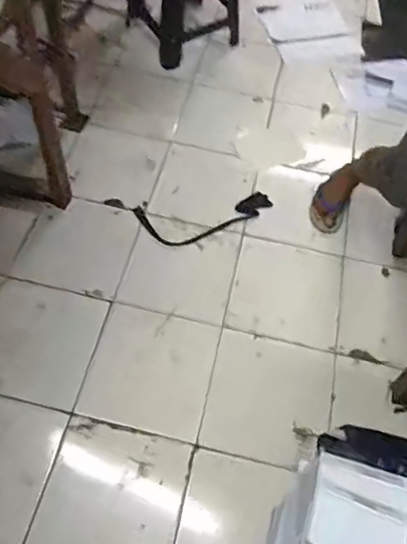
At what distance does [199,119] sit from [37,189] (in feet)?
1.787

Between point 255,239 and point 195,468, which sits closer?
point 195,468

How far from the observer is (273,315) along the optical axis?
1.374m

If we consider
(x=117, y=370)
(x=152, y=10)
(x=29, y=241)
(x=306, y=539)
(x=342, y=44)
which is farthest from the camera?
(x=342, y=44)

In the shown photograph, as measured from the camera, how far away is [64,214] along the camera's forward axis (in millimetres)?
1446

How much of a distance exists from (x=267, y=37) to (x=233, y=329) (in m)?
1.040

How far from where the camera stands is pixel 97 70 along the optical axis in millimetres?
1574

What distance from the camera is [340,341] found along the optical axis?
1.333m

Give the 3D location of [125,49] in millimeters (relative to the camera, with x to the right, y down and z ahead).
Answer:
(-249, -702, 1616)

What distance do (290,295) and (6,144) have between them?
2.918 ft

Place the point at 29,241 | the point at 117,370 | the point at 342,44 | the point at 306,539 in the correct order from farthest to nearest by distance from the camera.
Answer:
the point at 342,44 > the point at 29,241 > the point at 117,370 > the point at 306,539

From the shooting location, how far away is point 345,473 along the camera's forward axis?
869 mm

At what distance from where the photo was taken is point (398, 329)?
4.400 feet

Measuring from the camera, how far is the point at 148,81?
159.9cm

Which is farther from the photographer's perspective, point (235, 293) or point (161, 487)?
point (235, 293)

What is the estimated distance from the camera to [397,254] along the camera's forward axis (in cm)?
143.6

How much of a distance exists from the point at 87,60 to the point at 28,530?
4.071 feet

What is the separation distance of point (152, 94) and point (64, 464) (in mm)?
1054

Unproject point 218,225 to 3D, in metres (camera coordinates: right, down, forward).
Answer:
(0.041, -0.130, 1.472)

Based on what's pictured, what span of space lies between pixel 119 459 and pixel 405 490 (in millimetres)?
601

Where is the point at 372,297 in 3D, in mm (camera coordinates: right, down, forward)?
(444, 66, 1393)

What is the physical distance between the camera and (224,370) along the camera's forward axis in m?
1.306

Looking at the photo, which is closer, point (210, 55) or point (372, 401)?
point (372, 401)
